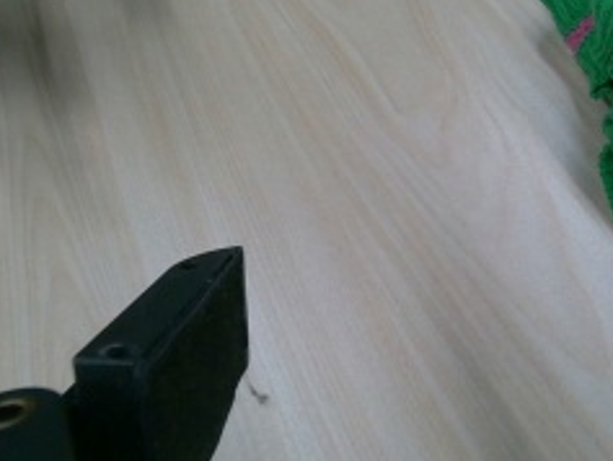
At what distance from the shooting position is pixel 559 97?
8.22 inches

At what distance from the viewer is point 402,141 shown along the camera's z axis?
0.226 meters

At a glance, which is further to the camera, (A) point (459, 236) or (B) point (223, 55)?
(B) point (223, 55)

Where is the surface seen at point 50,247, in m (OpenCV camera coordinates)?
(-0.111, 0.008, 0.267)

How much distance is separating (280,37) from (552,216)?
15.6 cm

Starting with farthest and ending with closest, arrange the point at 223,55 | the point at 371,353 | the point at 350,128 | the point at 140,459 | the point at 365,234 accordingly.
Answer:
the point at 223,55 → the point at 350,128 → the point at 365,234 → the point at 371,353 → the point at 140,459

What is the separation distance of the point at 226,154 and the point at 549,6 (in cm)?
14.8

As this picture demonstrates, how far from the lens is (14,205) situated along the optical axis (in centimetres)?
28.6

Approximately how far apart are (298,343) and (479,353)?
0.065 m

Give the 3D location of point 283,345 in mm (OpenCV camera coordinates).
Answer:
(-8, 42, 207)

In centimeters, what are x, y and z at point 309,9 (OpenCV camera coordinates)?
(0.2, -10.7, 27.6)

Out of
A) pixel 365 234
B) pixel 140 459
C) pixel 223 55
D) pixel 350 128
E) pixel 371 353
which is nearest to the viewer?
pixel 140 459

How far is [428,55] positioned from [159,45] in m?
0.142

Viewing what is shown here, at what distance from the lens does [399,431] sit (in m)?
0.179

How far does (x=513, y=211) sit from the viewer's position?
196 millimetres

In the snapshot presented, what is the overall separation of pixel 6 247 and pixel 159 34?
0.127 m

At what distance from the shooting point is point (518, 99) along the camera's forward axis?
0.215 metres

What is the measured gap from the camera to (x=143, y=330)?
0.073m

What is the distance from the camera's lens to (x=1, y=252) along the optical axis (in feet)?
0.904

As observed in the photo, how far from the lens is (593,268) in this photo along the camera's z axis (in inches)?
6.98

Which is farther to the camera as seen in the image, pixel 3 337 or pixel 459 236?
pixel 3 337

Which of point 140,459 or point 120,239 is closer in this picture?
point 140,459

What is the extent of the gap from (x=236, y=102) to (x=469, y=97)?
4.19 inches
